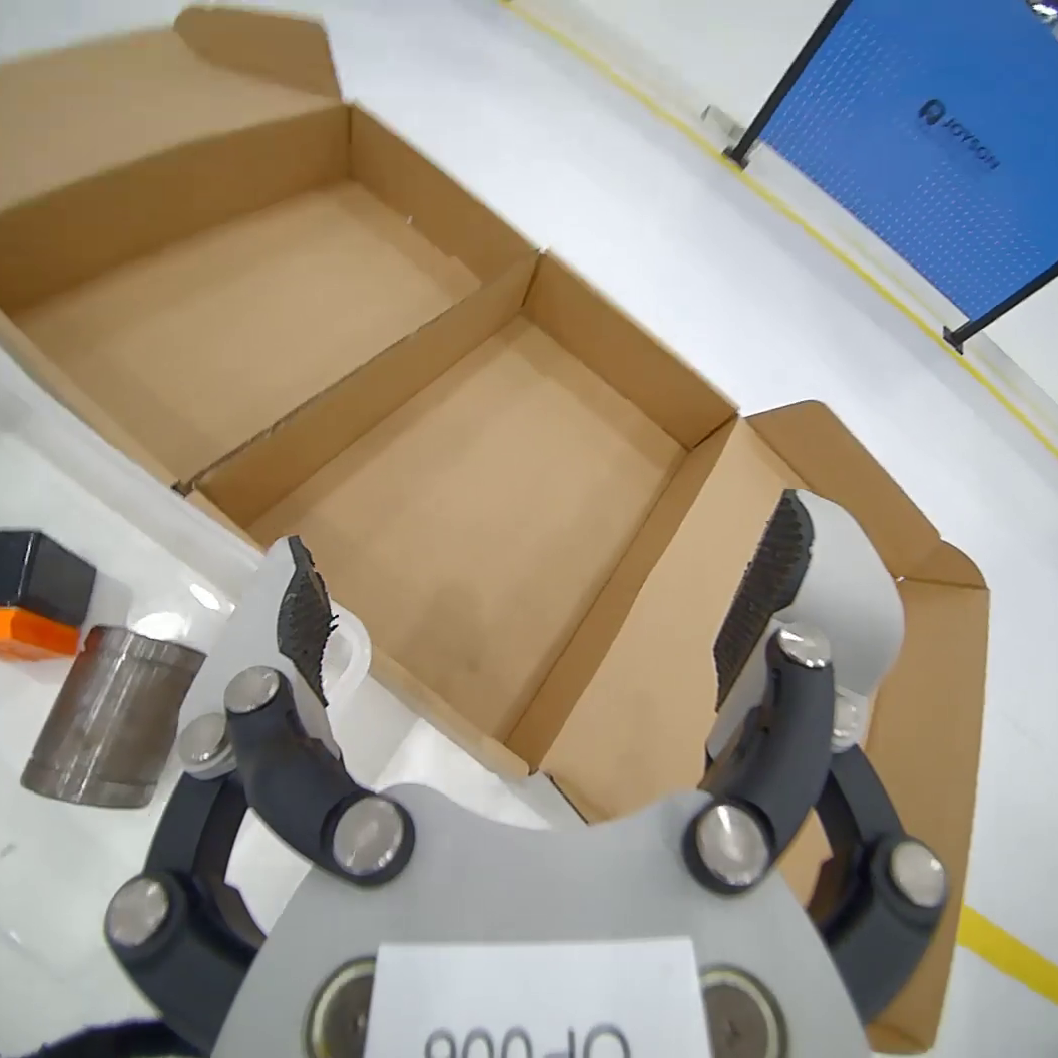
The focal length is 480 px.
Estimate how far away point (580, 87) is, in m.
1.78
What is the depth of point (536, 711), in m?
0.28
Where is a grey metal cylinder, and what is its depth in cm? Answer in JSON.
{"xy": [104, 743], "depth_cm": 18.7}
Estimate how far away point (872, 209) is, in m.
1.96
